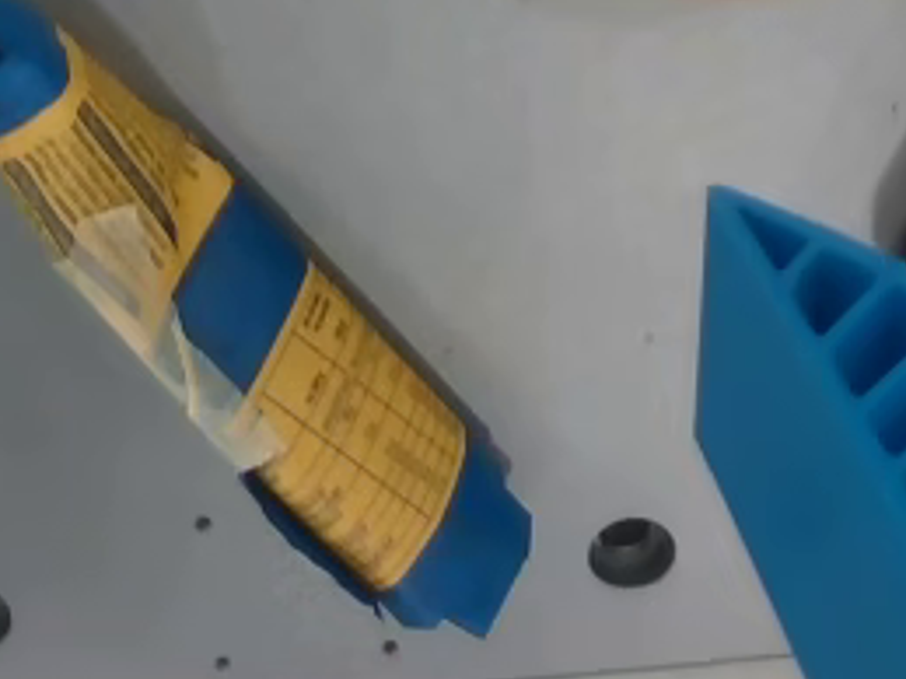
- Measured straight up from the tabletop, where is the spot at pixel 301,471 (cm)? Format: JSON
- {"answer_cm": 3.5}
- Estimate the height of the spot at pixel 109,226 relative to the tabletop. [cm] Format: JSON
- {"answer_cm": 3.2}
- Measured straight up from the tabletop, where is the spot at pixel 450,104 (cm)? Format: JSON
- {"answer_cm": 0.0}
